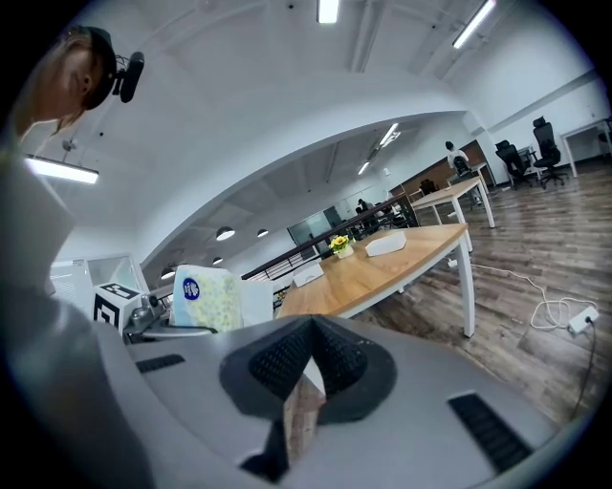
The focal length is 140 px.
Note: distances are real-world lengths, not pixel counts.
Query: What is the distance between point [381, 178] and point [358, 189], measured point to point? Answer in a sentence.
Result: A string stretched from point [381, 178] to point [358, 189] would measure 1.49 meters.
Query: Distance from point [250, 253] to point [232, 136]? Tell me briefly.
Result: The distance of point [232, 136] from point [250, 253] is about 6.21 meters.
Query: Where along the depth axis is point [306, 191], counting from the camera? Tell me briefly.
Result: Measured from the camera, point [306, 191] is 6.95 meters away.
